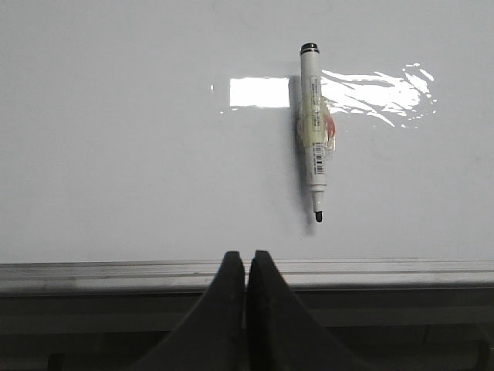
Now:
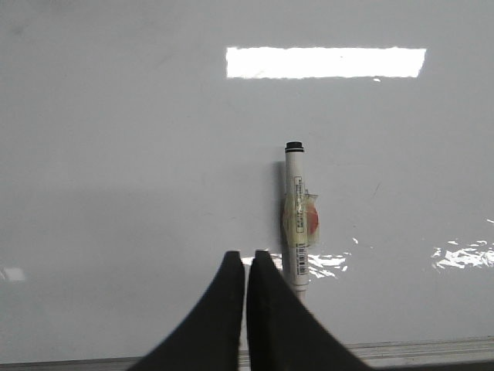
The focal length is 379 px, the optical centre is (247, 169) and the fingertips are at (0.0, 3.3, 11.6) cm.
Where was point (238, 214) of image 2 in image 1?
[250, 122]
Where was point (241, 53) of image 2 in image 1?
out of view
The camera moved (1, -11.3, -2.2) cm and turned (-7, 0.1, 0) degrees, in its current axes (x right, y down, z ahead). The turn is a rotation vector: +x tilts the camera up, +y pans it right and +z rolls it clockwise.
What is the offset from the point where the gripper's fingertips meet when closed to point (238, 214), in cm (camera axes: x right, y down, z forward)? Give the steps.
Same point in image 1: (250, 122)
Lens distortion: small
With the camera's turn undone = (250, 122) rotated by (7, -0.1, 0) degrees = (249, 74)
Disparity in y = 74 - 214 = -140 px
Pixels from centre = 74 - 169 = -95 px
Depth = (focal length * move down - pixels from centre * move ahead) / disparity = (379 * (-11.3) - (-95) * (-2.2)) / (-140) = (-4282.7 - 209) / (-140) = -4491.7 / (-140) = 32.1 cm
Right of the camera = (x - centre x) * depth / focal length = (238 - 247) * 32.1 / 379 = -0.8 cm
Down from the camera = (y - centre y) * depth / focal length = (214 - 169) * 32.1 / 379 = 3.8 cm
Offset = (right, down, depth) - fingertips = (-0.8, 3.8, 32.1) - (0.0, 3.3, 11.6) = (-0.8, 0.5, 20.5) cm
Would closing now pinch that exact spot? no
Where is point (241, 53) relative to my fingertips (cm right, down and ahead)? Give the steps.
Same point in image 1: out of view, so can't triangulate
Depth ≈ 34.1 cm
Right of the camera = (x - centre x) * depth / focal length = (241 - 247) * 34.1 / 379 = -0.5 cm
Down from the camera = (y - centre y) * depth / focal length = (53 - 169) * 34.1 / 379 = -10.4 cm
Offset = (right, down, depth) - fingertips = (-0.5, -10.4, 34.1) - (0.0, 3.3, 11.6) = (-0.5, -13.7, 22.5) cm
Would closing now pinch that exact spot? no
